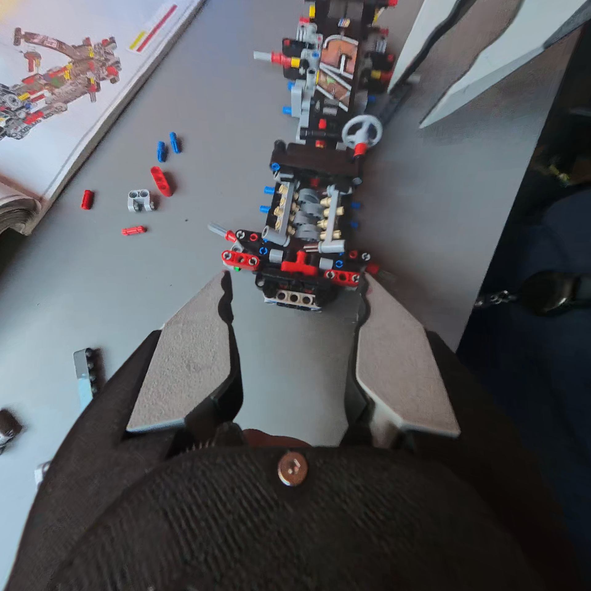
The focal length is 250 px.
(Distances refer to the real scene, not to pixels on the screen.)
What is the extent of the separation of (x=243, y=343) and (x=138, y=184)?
15.1 cm

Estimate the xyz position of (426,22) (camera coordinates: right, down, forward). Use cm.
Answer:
(7.9, -16.5, 15.0)

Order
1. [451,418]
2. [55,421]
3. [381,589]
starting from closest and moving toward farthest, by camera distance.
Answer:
[381,589], [451,418], [55,421]

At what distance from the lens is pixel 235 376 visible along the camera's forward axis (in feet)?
0.24

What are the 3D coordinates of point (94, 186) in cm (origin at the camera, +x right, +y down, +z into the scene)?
(-15.8, -8.6, 19.5)

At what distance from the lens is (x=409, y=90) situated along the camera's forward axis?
0.700 ft

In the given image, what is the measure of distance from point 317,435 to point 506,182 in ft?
0.78

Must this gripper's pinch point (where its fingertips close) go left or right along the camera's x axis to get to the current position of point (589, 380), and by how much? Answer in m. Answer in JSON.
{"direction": "right", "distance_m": 0.172}

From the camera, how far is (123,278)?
0.18 m

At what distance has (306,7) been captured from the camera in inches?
9.20

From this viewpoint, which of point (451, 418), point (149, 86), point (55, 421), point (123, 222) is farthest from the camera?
point (149, 86)

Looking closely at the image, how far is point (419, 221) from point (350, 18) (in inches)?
5.87

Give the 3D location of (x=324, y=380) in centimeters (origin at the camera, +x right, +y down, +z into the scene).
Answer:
(1.9, 5.7, 16.4)

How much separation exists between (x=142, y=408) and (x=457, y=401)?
8.3cm

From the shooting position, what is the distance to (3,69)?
8.32 inches

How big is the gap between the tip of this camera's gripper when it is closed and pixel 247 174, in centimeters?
10.0

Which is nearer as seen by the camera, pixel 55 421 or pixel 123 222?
pixel 55 421

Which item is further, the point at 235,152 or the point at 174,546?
the point at 235,152

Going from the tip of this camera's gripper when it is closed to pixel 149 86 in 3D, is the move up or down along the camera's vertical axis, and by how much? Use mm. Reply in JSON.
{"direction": "up", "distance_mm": 166}

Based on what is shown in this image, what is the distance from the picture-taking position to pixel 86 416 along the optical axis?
2.47 inches

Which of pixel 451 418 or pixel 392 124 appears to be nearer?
pixel 451 418

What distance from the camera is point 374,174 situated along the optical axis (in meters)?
0.20

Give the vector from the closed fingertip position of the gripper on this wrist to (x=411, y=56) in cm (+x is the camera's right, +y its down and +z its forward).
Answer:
(7.5, -14.0, 0.8)

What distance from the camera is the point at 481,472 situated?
2.08 inches

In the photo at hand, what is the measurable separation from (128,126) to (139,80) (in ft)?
0.14

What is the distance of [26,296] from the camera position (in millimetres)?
176

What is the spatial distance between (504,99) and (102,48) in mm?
353
